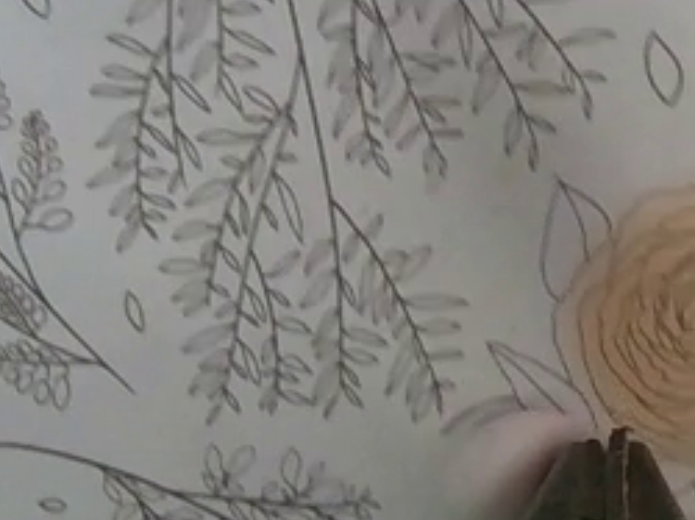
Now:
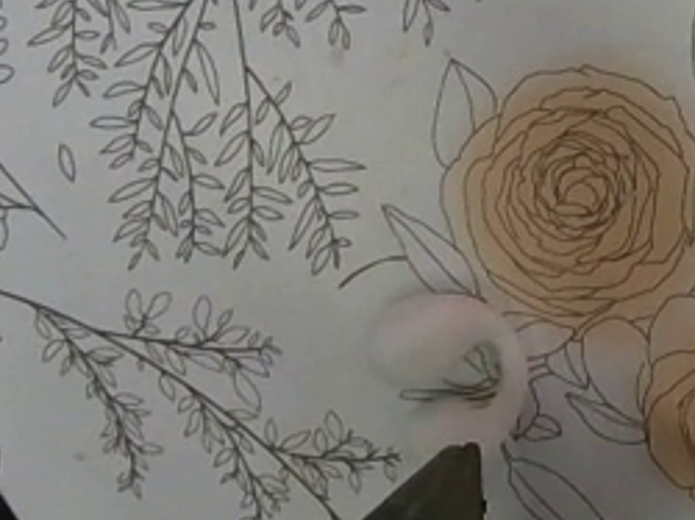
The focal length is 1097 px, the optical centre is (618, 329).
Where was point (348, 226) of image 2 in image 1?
[451, 367]
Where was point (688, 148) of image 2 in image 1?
out of view
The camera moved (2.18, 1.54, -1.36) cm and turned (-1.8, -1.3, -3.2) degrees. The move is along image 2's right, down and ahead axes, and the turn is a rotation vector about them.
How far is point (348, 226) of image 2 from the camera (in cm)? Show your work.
Same point in image 1: (451, 367)
Lens distortion: small
Corrected for the turn = (451, 367) rotated by (1.8, 1.3, 3.2) degrees = (476, 324)
Shift in x = 476 − 348 = 128 px
Pixels from centre = 476 − 618 = -142 px
Depth = (focal length × move right − pixels from centre × move ahead) ÷ shift = (1097 × 2.18 − (-142) × (-1.36)) ÷ 128 = (2391.46 − 193.12) ÷ 128 = 2198.34 ÷ 128 = 17.2 cm
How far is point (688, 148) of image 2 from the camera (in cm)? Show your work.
Same point in image 1: out of view, so can't triangulate
Depth by eye ≈ 16.3 cm
